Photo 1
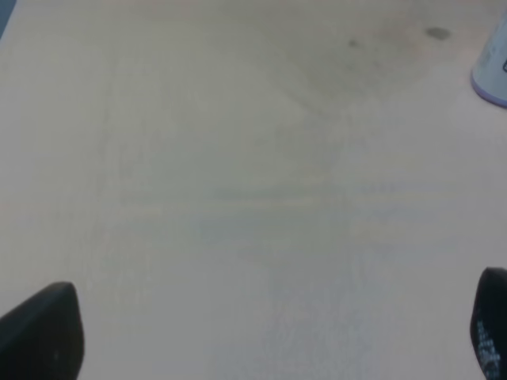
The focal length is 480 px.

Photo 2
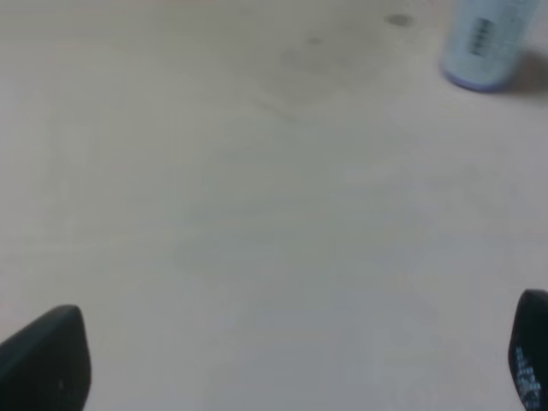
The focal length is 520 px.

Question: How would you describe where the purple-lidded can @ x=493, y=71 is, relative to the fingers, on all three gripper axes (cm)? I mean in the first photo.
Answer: right by 20.9, up by 0.6, forward by 33.9

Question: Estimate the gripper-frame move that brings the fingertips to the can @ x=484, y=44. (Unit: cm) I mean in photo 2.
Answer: right by 16.9, up by 3.1, forward by 35.0

